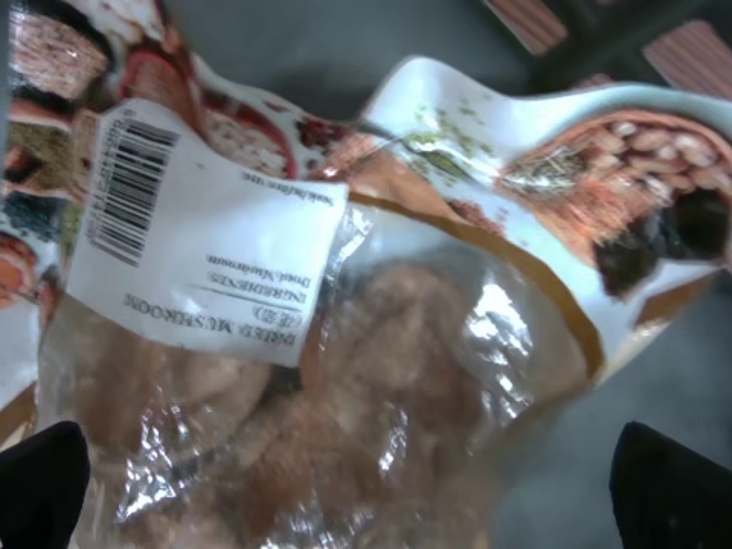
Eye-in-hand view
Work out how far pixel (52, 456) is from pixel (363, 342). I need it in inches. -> 2.7
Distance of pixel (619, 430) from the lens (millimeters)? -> 139
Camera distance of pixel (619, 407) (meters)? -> 0.138
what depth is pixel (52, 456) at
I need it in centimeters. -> 8.2
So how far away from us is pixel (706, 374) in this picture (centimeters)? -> 13.4
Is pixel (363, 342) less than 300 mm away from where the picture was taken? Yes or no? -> yes
